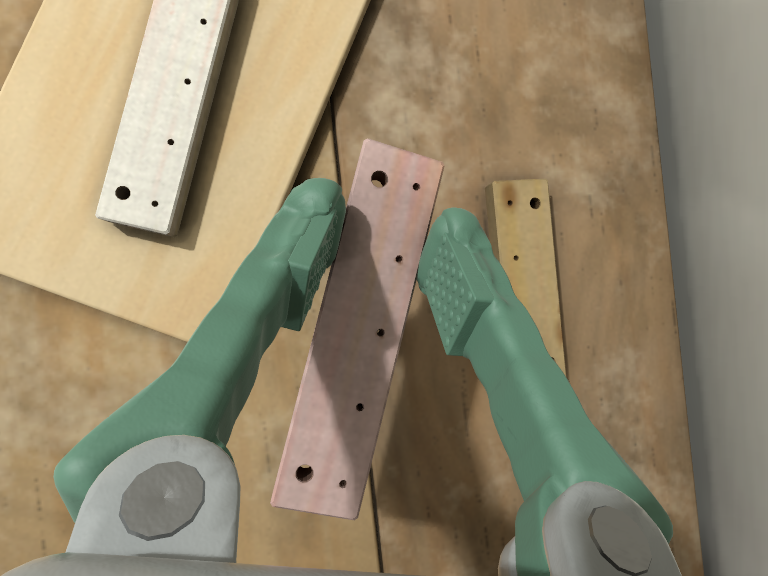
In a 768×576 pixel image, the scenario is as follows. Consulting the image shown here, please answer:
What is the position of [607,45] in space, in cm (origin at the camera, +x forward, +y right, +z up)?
(21.7, 11.6, 12.6)

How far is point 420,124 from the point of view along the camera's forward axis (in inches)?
7.95

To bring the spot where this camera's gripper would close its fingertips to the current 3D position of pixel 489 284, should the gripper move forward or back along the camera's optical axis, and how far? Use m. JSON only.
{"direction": "back", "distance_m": 0.025}

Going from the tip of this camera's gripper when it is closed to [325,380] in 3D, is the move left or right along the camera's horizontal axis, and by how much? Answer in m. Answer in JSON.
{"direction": "left", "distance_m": 0.018}

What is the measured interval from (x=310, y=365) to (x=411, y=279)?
0.042 meters

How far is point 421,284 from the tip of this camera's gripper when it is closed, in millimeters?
20

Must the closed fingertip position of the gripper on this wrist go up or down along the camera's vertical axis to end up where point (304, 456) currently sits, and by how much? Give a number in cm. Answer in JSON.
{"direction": "down", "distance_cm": 6.9}

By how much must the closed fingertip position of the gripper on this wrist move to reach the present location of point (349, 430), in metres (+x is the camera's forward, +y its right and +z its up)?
(-0.002, -0.011, -0.062)

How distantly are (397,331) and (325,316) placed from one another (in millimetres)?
24

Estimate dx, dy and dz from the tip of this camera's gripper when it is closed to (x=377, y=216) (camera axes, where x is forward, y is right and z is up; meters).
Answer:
(0.000, -0.002, 0.006)

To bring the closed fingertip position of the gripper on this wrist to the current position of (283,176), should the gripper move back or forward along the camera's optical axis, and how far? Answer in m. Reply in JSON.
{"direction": "forward", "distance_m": 0.050}

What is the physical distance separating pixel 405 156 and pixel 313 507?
11.5cm

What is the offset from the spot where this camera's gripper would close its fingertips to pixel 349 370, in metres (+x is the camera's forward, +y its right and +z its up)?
(-0.002, -0.011, -0.043)

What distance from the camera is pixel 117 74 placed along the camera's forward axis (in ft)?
0.574

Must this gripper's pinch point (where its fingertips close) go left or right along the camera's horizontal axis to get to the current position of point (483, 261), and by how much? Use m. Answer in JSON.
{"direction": "right", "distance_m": 0.028}

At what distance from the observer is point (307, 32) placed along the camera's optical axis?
0.187 metres

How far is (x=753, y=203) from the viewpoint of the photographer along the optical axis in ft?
0.618

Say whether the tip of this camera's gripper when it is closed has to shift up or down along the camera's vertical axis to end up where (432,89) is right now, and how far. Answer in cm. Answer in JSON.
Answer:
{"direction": "up", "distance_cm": 8.0}

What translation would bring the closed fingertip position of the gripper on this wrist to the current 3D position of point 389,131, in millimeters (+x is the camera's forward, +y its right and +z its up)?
(65, 3, 58)

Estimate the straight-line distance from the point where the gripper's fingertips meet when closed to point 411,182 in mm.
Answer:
20
